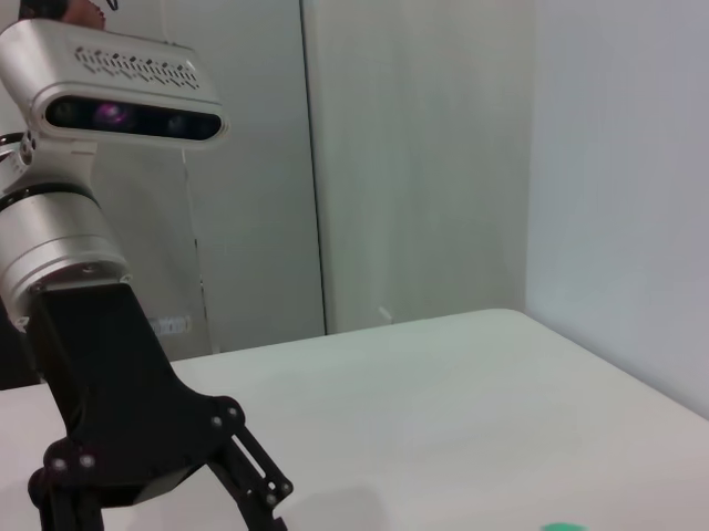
**Question:** How much farther from the camera is pixel (500, 508) than pixel (90, 316)? Tell me briefly.
**Answer:** 11 centimeters, approximately.

**Question:** Identify the one closer to the camera: pixel (461, 227) or pixel (114, 170). Tell me briefly.
**Answer:** pixel (461, 227)

**Question:** Which of pixel (461, 76) and pixel (221, 333) is at the greater distance from the camera? Tell me briefly.
**Answer:** Probably pixel (221, 333).

**Question:** Estimate the camera's range to pixel (112, 38). Tell me briefly.
**Answer:** It's roughly 36 centimeters from the lens.

**Question:** How far is pixel (500, 508) to pixel (90, 316)? Tell me briefly.
**Answer:** About 29 centimeters, straight-line.

